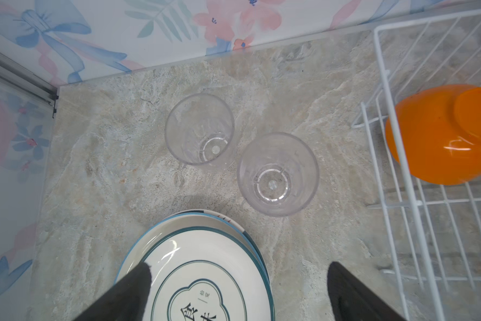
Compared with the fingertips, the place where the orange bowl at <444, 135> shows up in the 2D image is higher.
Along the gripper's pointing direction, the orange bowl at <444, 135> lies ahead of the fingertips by 12.1 centimetres.
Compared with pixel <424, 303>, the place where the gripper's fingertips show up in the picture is higher.
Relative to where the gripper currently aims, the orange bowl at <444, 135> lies 21.9 centimetres right and 3.1 centimetres up.
